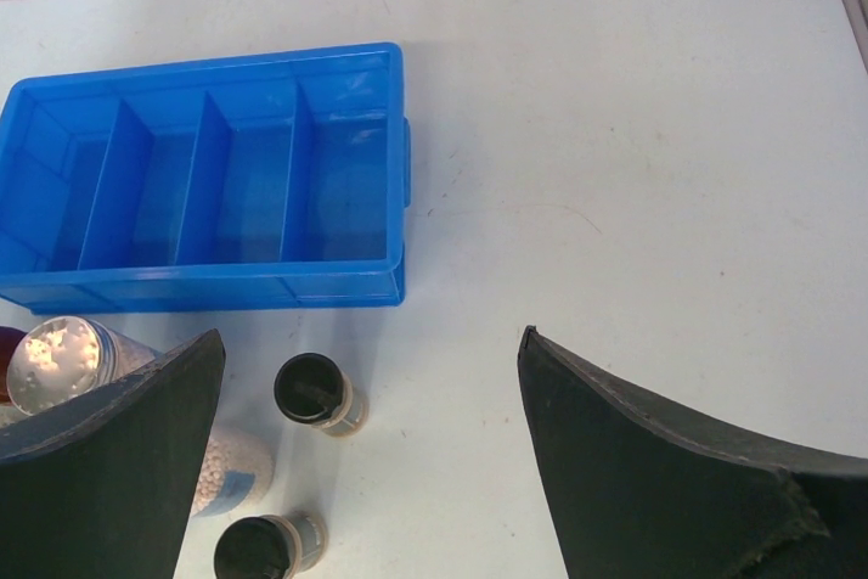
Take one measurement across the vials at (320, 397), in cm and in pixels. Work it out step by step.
Physical size ≈ 3.9 cm
Opposite edges: (309, 426), (334, 362)
Size in pixels = √((334 - 309)² + (426 - 362)²) = 69 px
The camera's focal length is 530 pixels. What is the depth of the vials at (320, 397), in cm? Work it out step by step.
Distance from the camera = focal length × physical size / size in pixels = 530 × 3.9 / 69 = 30.0 cm
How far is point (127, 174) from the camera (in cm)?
47.3
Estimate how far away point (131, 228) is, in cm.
47.9
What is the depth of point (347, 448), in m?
0.390
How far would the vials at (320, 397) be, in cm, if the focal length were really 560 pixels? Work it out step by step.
Distance from the camera = focal length × physical size / size in pixels = 560 × 3.9 / 69 = 31.7 cm
